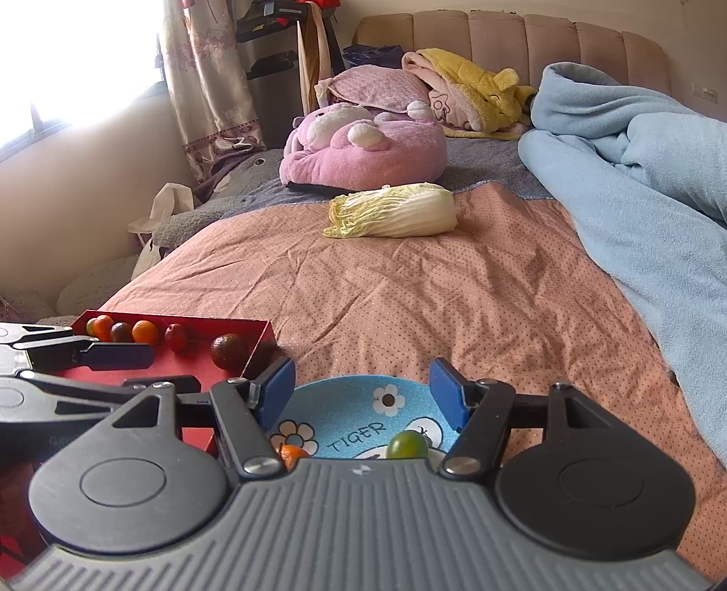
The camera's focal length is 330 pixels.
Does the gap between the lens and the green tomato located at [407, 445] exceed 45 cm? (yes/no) no
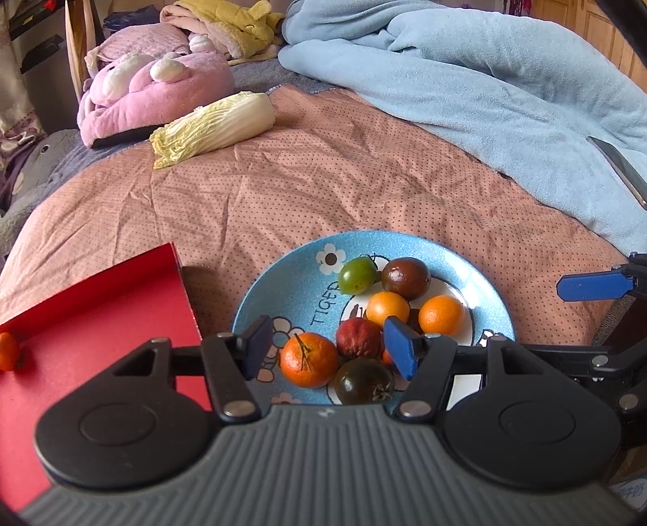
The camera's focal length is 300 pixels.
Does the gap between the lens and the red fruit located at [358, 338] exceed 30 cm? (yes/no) no
